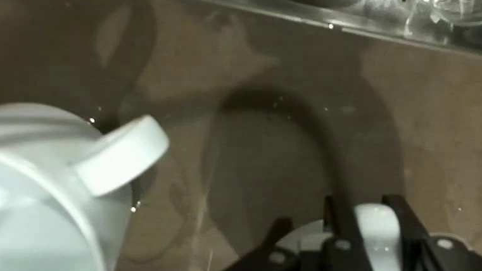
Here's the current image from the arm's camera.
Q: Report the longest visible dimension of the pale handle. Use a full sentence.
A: In real life, the pale handle is about 0.030 m long.
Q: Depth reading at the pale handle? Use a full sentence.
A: The camera is separated from the pale handle by 0.146 m.
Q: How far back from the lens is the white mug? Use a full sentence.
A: From the viewpoint of this photo, the white mug is 0.142 m away.
